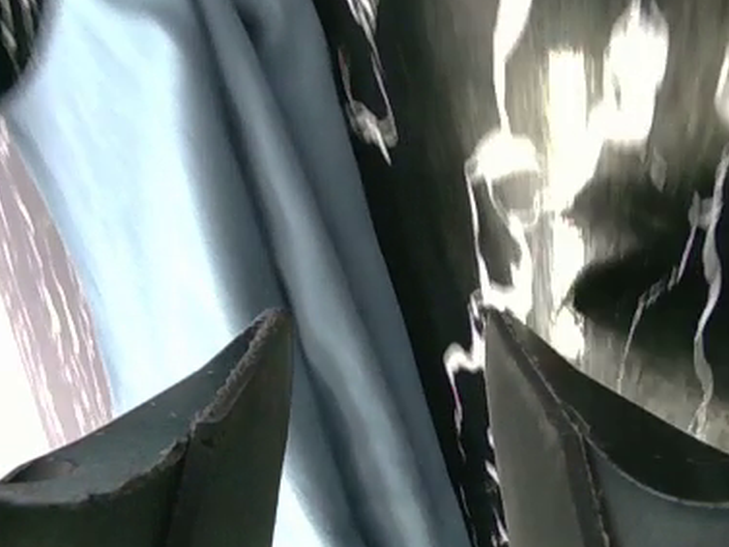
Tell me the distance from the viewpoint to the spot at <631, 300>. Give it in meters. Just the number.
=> 0.136
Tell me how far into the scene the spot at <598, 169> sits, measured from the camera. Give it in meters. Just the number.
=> 0.131
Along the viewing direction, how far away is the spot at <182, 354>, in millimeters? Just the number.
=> 227
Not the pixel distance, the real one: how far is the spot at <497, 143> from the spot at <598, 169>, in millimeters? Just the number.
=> 24
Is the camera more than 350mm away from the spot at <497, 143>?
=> no
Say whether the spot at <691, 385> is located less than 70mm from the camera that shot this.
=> no
